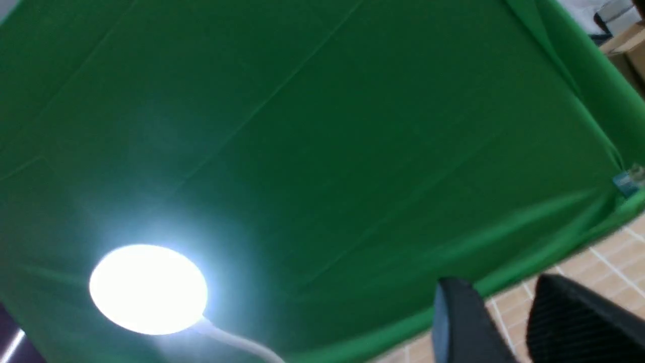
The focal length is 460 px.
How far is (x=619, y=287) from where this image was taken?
0.48 m

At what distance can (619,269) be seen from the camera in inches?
20.00
